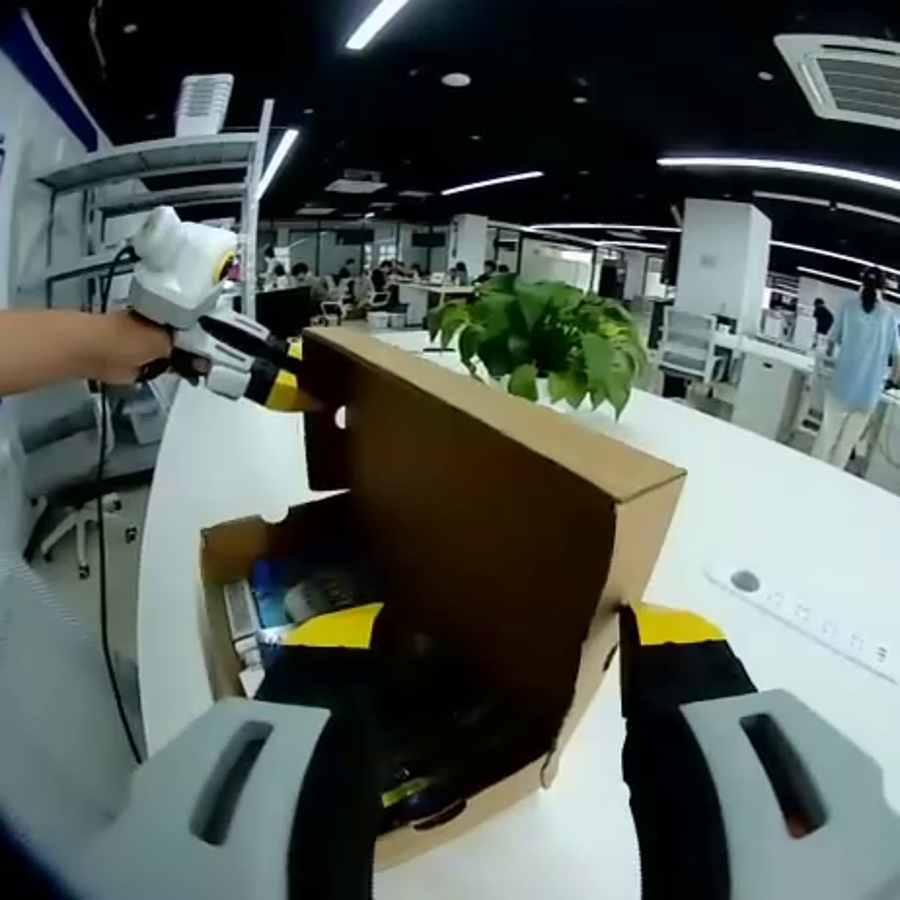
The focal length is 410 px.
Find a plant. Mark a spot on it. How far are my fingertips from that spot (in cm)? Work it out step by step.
Where the fingertips would meet: pixel (536, 597), depth: about 12.8 cm
Plant: pixel (550, 330), depth: about 61.3 cm
Forward = object depth - fingertip depth = 61.3 - 12.8 = 48.5 cm
Right of the fingertips: about 6.1 cm
Down from the fingertips: about -20.7 cm
Distance = sqrt(forward^2 + right^2 + down^2) = sqrt(48.5^2 + 6.1^2 + (-20.7)^2) = 53.1 cm
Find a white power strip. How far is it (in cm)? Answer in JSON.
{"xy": [823, 630], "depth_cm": 31.0}
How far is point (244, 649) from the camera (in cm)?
24.3
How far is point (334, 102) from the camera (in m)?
2.613
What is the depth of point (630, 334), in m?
0.665
